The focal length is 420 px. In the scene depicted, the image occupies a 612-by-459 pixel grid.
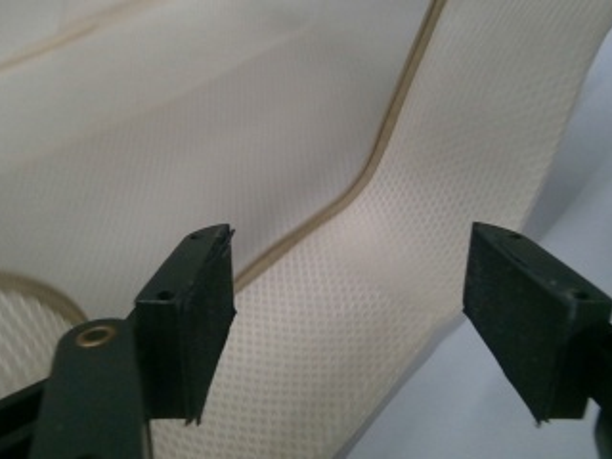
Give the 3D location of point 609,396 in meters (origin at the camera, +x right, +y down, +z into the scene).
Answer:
(0.048, 0.026, 0.065)

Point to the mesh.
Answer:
(350, 364)

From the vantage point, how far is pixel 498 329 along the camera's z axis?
0.281 ft

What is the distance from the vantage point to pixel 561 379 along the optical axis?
0.070 meters

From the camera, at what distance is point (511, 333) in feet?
0.267

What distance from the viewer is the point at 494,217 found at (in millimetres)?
188

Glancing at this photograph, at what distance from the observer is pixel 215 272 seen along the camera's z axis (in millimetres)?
87

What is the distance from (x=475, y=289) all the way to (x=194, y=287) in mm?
61

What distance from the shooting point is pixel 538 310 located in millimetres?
74

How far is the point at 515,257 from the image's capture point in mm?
82

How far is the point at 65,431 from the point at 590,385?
0.262 ft

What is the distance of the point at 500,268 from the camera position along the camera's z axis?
0.085 m

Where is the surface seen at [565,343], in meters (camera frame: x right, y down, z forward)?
(0.043, 0.019, 0.068)
